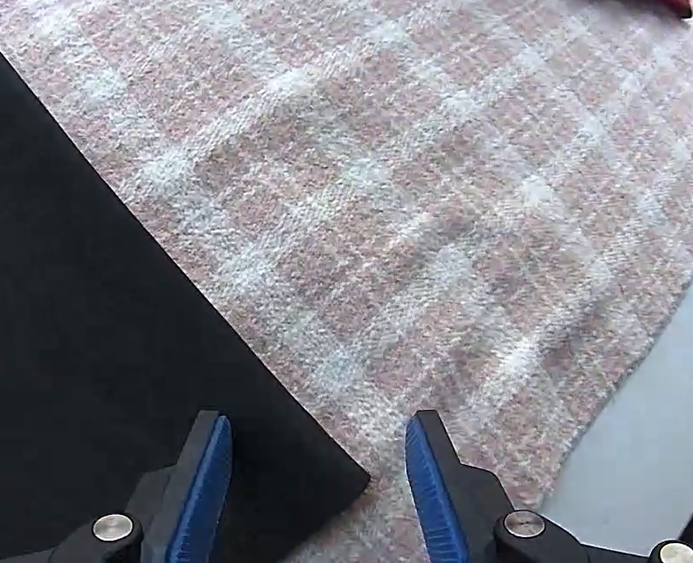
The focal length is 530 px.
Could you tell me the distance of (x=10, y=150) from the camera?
0.444 ft

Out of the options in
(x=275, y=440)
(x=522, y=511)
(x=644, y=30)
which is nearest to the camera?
(x=522, y=511)

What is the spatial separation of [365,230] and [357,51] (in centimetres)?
6.8

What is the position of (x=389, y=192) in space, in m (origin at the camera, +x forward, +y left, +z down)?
(0.164, -0.014, -0.028)

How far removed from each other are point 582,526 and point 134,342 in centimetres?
15.2

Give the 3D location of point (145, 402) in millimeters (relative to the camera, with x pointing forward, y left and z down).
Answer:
(129, 52, 32)

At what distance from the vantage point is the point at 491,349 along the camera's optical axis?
0.159m

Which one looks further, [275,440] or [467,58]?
[467,58]

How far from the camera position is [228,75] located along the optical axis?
162 millimetres

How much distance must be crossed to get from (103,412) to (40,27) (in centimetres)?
13.6

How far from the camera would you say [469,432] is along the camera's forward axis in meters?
0.150

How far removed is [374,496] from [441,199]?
93 millimetres

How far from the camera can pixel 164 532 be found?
0.076 meters

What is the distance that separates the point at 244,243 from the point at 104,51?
0.085 metres

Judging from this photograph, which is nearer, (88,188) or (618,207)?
(88,188)

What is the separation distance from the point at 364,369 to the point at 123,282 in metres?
0.071

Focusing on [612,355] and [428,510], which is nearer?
[428,510]

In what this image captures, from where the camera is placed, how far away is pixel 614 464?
15.9 centimetres

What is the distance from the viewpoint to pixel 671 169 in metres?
0.201

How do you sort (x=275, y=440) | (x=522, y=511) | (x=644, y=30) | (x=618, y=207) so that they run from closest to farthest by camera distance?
(x=522, y=511), (x=275, y=440), (x=618, y=207), (x=644, y=30)

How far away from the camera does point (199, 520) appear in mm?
87

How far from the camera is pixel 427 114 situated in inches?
6.87

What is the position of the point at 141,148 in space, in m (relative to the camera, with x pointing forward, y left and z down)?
(0.149, 0.062, -0.040)
